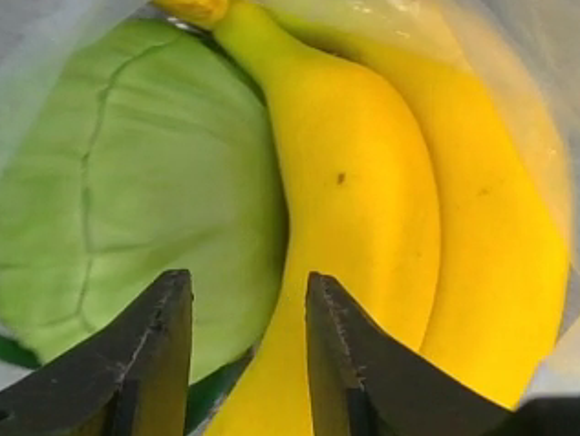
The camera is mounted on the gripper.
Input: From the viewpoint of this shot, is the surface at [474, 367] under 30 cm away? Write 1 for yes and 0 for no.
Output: 1
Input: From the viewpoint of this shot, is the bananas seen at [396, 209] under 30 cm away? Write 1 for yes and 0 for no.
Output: 1
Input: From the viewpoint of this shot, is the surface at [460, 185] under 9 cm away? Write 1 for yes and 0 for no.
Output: 0
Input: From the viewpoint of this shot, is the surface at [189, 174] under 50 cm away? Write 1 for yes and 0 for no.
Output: 1
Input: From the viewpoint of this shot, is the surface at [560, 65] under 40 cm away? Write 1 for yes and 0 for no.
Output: 1
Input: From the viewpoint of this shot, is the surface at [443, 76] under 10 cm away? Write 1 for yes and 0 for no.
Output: 0
